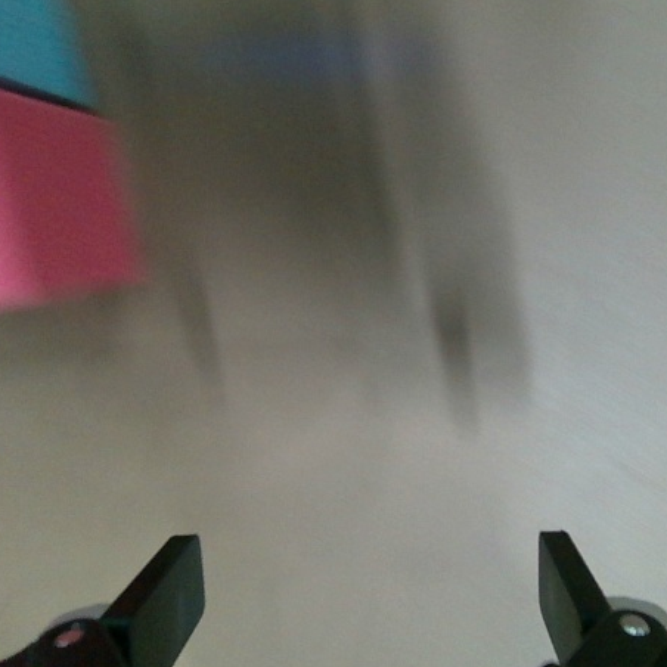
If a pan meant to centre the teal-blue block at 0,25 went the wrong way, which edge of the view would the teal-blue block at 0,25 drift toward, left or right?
Left.

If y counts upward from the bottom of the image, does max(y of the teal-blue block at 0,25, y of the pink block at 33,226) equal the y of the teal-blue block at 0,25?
Yes.

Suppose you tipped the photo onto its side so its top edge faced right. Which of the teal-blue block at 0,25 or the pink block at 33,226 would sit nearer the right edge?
The teal-blue block.

